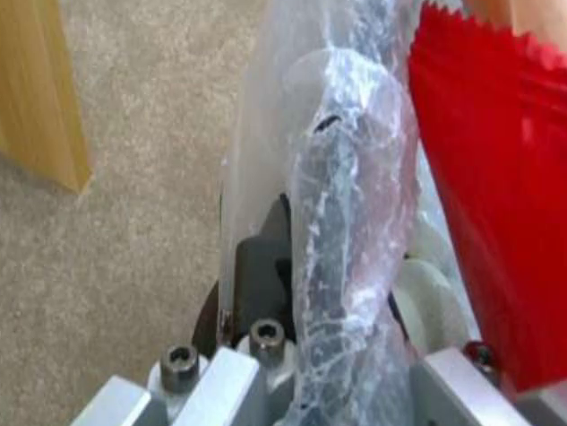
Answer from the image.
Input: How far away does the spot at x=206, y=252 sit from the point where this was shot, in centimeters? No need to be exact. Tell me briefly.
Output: 46 cm.
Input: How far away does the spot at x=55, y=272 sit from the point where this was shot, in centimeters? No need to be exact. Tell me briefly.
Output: 42 cm.
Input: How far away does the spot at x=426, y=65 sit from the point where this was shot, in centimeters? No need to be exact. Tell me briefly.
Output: 11 cm.
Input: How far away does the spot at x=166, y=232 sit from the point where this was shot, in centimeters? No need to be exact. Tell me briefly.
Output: 46 cm.
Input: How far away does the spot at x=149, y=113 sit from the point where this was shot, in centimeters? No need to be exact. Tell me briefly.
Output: 53 cm.
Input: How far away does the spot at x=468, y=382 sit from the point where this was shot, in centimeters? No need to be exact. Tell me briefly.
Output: 8 cm.
